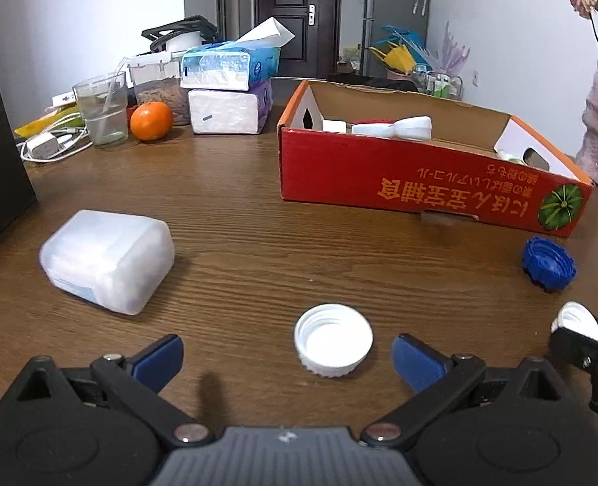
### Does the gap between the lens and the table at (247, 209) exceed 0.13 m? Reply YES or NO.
YES

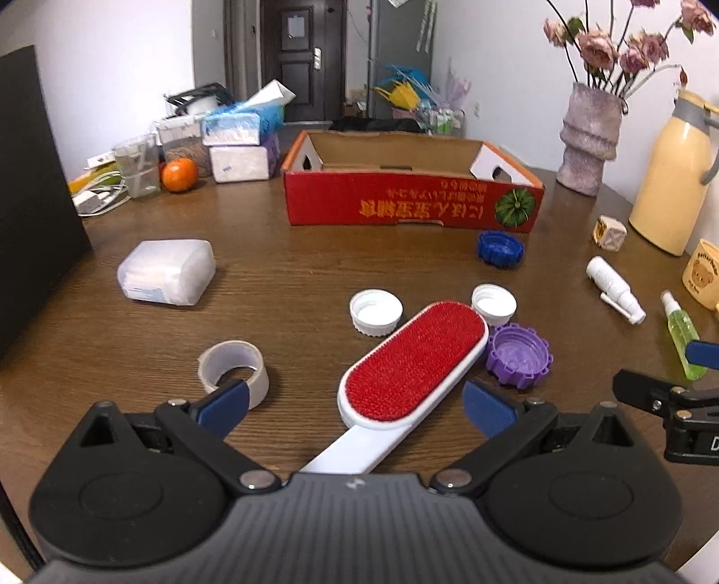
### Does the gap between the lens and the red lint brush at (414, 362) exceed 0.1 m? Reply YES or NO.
YES

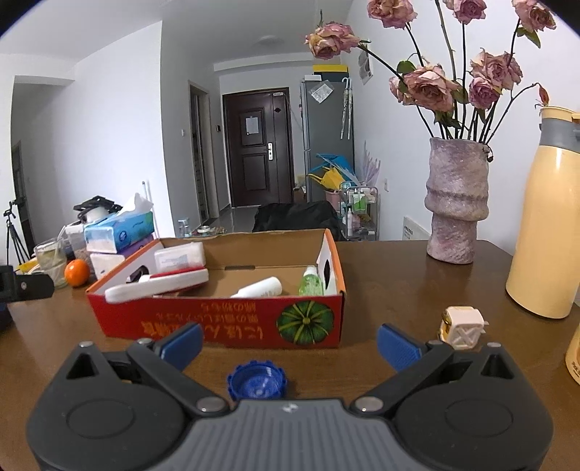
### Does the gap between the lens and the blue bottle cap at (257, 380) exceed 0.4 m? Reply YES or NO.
NO

